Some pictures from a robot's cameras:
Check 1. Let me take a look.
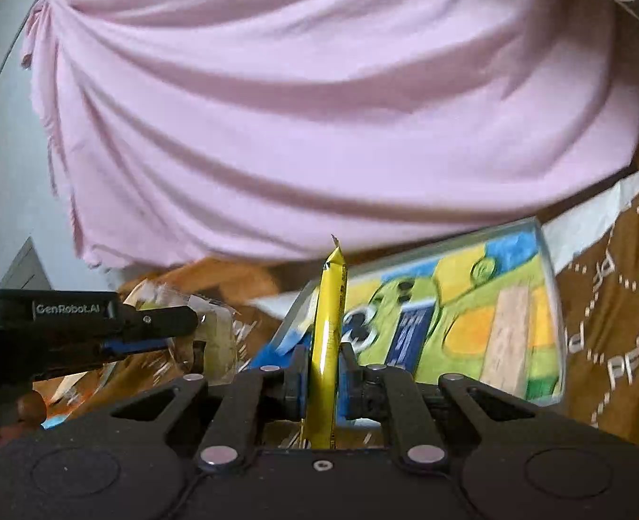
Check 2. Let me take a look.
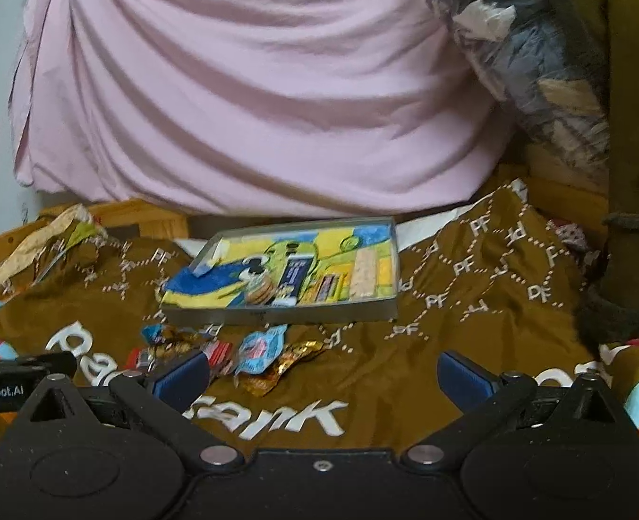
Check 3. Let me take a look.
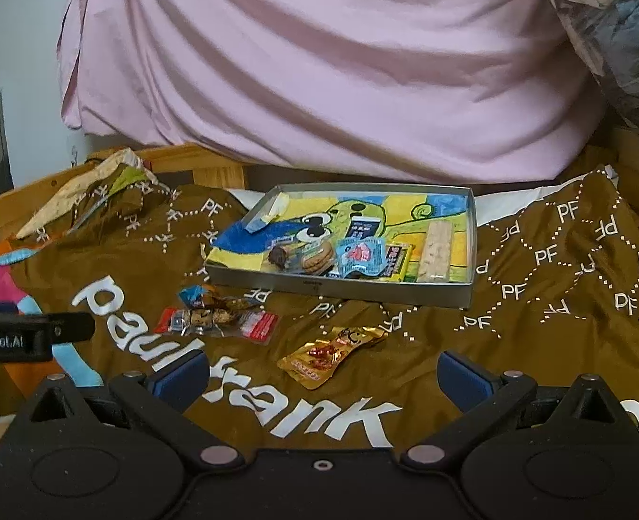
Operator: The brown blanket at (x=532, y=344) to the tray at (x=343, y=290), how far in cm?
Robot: 21.6
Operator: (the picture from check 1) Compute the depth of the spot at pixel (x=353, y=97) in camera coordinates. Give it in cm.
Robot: 44.6
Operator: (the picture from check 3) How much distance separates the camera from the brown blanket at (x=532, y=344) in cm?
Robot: 27.6
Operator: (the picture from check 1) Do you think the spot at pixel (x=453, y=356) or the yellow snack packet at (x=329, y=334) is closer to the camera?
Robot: yellow snack packet at (x=329, y=334)
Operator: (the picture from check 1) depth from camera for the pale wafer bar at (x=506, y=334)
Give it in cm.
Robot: 25.7
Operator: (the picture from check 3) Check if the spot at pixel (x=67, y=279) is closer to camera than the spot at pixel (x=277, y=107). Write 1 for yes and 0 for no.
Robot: 1
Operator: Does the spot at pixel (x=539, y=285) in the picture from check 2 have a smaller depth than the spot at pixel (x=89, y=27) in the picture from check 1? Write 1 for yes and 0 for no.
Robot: 1
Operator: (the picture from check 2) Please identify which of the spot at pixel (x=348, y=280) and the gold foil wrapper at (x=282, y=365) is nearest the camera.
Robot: gold foil wrapper at (x=282, y=365)
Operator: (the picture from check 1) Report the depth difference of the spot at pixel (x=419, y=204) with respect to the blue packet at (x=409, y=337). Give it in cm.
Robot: 5.9
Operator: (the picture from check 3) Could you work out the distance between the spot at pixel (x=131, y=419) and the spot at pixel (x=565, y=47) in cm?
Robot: 74.5
